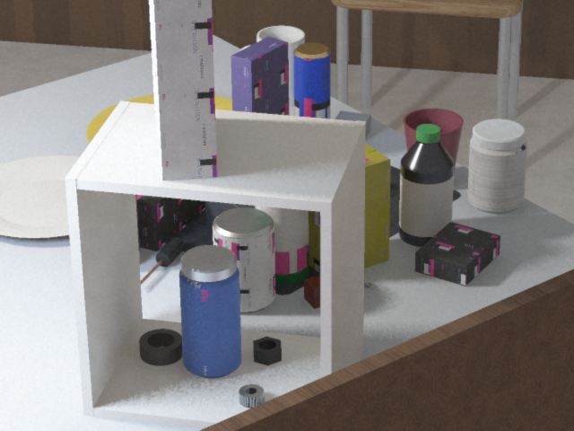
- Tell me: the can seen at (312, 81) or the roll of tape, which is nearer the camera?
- the roll of tape
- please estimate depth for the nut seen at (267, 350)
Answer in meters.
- around 2.0 m
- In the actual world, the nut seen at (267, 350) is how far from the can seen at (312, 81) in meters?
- around 0.6 m
